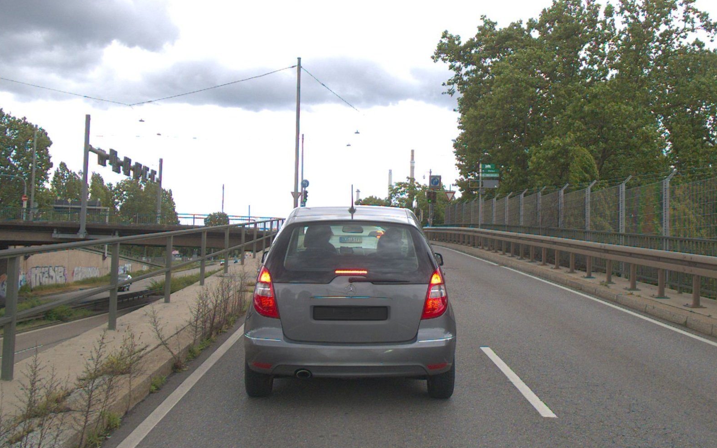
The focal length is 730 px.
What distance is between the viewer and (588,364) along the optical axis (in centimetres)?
766

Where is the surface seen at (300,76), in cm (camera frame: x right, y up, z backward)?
(-405, 989, -5144)

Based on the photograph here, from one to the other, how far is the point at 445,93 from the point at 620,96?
10.8 meters

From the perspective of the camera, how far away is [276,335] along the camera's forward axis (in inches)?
225

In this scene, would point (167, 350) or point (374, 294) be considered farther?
point (167, 350)

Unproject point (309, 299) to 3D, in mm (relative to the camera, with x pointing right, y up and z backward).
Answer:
(-383, -560, -5748)

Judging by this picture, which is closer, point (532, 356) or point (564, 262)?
point (532, 356)

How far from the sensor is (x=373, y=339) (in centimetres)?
569

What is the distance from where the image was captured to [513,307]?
1221cm

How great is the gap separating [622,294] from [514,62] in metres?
24.4

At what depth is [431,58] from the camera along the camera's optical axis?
146 ft

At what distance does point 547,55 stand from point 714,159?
10.4 meters

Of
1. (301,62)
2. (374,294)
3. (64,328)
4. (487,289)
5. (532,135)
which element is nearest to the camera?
(374,294)

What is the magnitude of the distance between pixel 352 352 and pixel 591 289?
34.5 feet

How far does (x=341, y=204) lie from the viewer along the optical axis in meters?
6.36

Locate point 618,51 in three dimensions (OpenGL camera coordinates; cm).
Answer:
(1427, 900, -3951)

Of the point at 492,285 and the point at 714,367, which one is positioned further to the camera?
the point at 492,285

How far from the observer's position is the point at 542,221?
24.5m

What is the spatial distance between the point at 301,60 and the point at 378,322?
155 ft

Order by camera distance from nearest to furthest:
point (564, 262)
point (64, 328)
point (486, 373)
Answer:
point (486, 373)
point (564, 262)
point (64, 328)

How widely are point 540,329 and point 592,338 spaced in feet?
2.65

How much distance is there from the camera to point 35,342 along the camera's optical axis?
124 ft

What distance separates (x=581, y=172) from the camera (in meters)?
26.5
